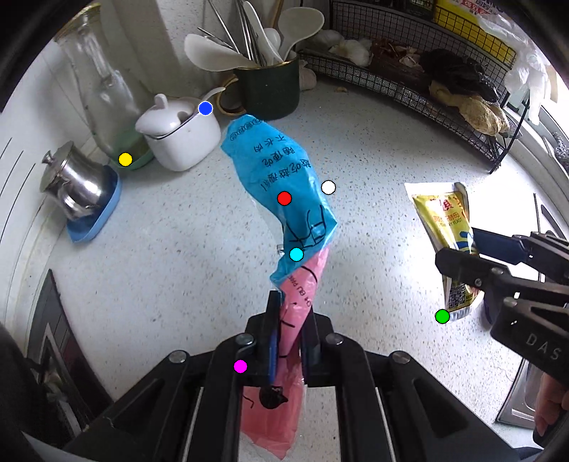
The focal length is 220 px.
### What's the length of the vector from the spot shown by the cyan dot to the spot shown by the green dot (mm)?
Estimated: 152 mm.

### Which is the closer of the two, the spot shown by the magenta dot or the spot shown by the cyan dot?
The spot shown by the magenta dot, I think.

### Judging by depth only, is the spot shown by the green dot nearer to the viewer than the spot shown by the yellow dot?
yep

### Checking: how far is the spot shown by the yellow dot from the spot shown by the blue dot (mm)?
Roughly 138 mm in a straight line.

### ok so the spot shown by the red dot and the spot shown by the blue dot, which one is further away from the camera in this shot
The spot shown by the blue dot is further.

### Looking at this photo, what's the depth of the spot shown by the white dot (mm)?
About 201 mm from the camera.

